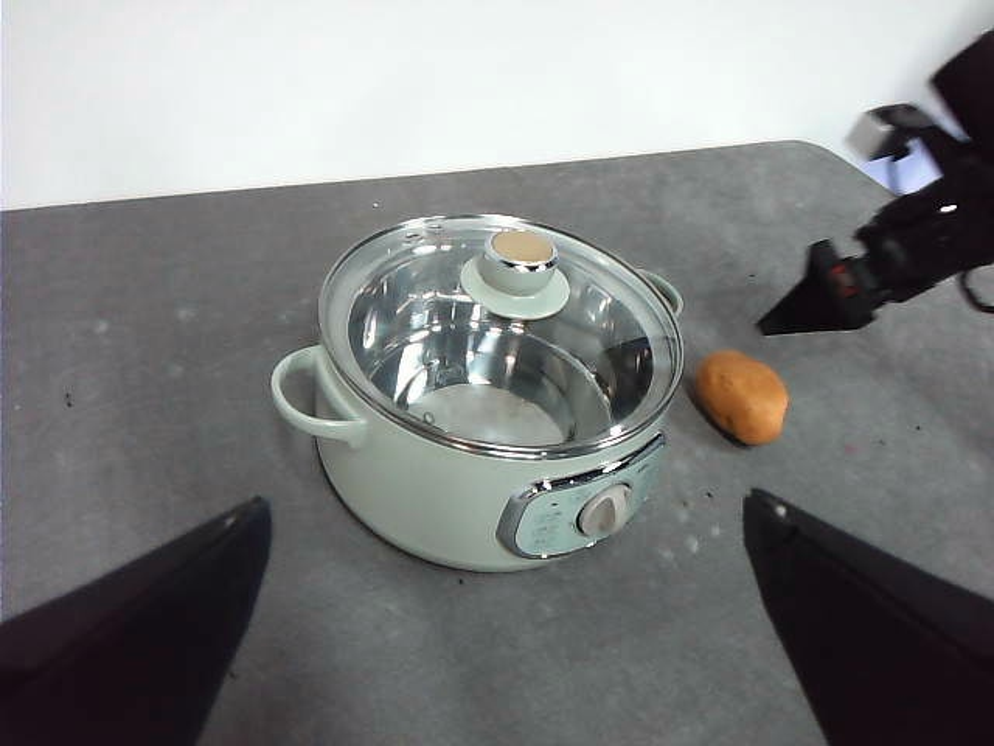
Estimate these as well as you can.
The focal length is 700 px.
<question>Give the depth of the lid relative to the camera. [cm] Just the number.</question>
<answer>57.0</answer>
<question>For a 19 cm opening, is the potato narrow enough? Return a boolean.</question>
<answer>true</answer>
<question>What is the direct line distance between the pot @ (494, 366) and the lid @ (499, 334)? [cm] Just the number.</question>
<answer>3.2</answer>
